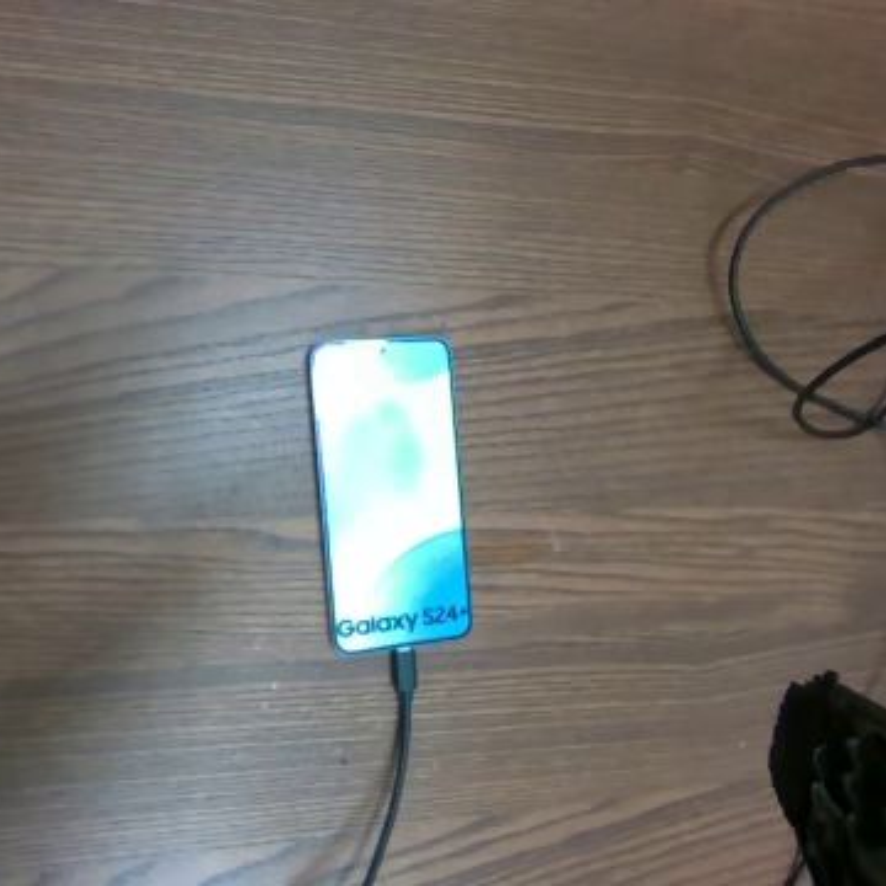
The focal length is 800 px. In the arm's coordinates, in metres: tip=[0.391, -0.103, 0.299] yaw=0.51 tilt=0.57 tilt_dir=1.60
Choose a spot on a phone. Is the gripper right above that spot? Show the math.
Phone: at (395, 545)
Spot straight below the gripper: (172, 538)
Gap right in the image ≈ 0.110 m
Gap up in the image ≈ -0.003 m
Image right, in the arm's axes = (cos(yaw), sin(yaw)) = (cos(0.51), sin(0.51)) = (0.873, 0.488)
Image up, in the arm's axes = (-sin(yaw), cos(yaw)) = (-0.488, 0.873)
Move = gap right × image right + gap up × image up = 0.110 × (0.873, 0.488) + (-0.003) × (-0.488, 0.873) = (0.097, 0.051) m
New position = tip + move = (0.391, -0.103) + (0.097, 0.051) = (0.488, -0.052) m
Length of the move = √(0.097² + 0.051²) = 0.110 m
Lined up (within 0.02 m)? 0.110 ≥ 0.02, so no
